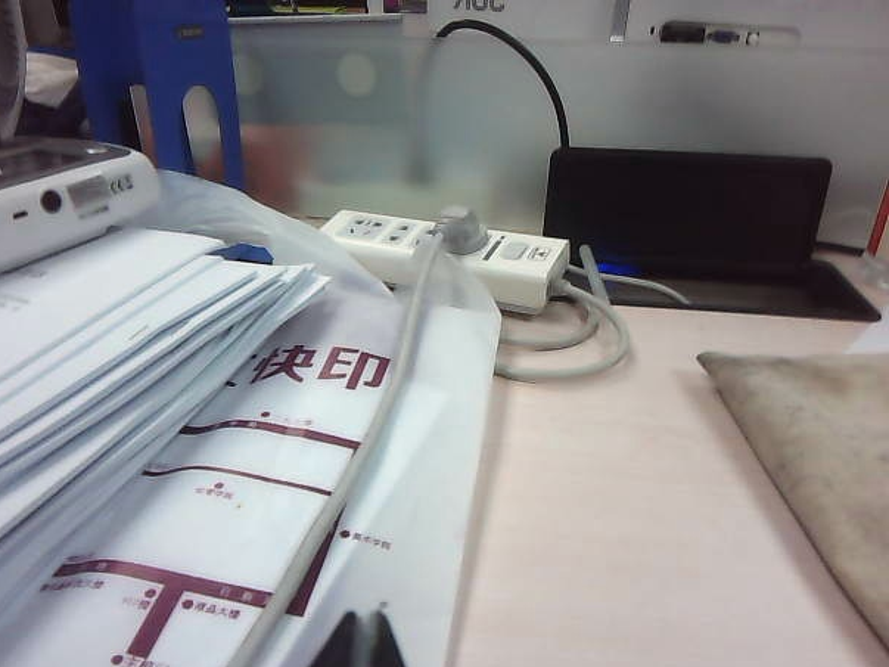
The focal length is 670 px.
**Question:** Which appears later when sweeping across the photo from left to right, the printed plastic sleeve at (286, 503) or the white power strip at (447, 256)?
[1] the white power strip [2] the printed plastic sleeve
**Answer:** [1] the white power strip

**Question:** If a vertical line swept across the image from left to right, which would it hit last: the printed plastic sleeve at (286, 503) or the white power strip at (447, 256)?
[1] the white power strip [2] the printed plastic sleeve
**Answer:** [1] the white power strip

